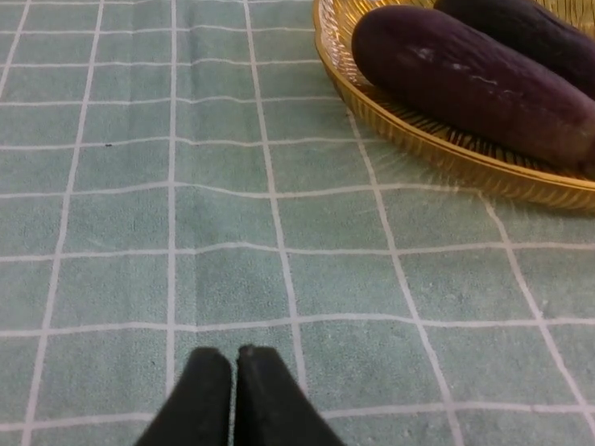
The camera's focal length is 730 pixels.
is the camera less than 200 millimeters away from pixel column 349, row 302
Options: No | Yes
No

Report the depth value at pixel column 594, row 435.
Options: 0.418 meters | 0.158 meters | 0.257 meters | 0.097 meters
0.257 meters

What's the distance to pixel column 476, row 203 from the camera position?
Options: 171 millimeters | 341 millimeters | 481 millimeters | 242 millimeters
341 millimeters

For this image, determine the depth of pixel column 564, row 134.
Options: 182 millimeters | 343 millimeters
343 millimeters

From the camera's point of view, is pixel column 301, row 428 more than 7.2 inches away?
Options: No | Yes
No

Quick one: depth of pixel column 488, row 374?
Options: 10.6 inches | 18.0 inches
10.6 inches

